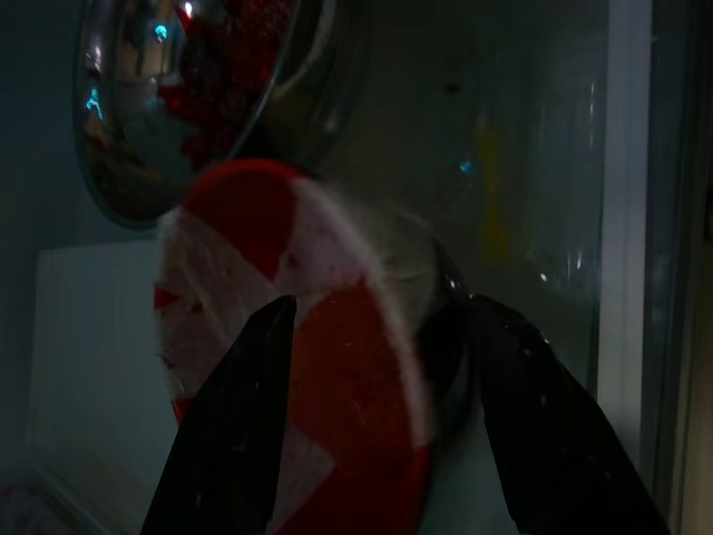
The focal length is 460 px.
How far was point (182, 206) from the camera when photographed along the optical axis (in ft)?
0.594

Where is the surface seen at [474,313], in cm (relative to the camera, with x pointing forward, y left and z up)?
(9.9, -2.5, -1.0)

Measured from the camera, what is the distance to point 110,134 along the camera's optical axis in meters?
0.275

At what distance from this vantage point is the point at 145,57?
276 millimetres

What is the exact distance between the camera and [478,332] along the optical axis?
0.094 m

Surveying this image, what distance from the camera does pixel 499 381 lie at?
8.4 centimetres

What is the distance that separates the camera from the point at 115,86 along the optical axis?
0.277 meters

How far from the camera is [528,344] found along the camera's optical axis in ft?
0.264

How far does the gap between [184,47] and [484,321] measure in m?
0.257

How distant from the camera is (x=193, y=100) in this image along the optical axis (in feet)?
0.851

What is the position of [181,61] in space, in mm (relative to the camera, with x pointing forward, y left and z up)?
(266, 106, 122)

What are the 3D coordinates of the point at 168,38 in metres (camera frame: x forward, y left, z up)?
(0.270, 0.116, 0.138)

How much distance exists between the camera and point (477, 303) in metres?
0.099
